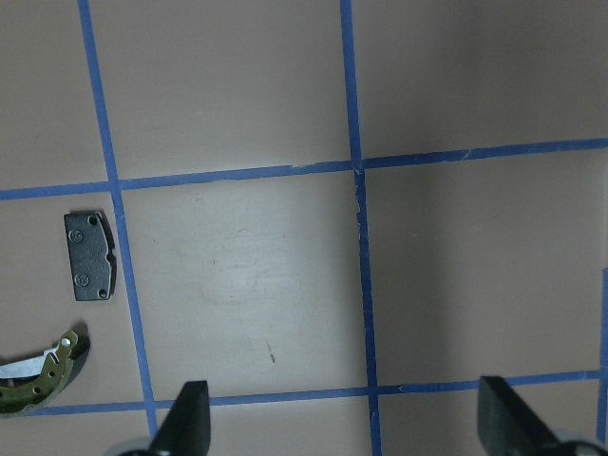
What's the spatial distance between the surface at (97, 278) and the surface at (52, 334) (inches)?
around 3.5 inches
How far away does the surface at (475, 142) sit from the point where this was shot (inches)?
around 16.4 inches
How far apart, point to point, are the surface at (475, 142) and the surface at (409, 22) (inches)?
around 4.9 inches
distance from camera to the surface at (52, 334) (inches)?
around 18.3 inches
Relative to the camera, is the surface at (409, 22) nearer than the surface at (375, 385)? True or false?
true
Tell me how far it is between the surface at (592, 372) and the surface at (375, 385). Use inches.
around 8.9 inches
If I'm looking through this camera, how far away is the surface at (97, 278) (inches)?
around 17.4 inches
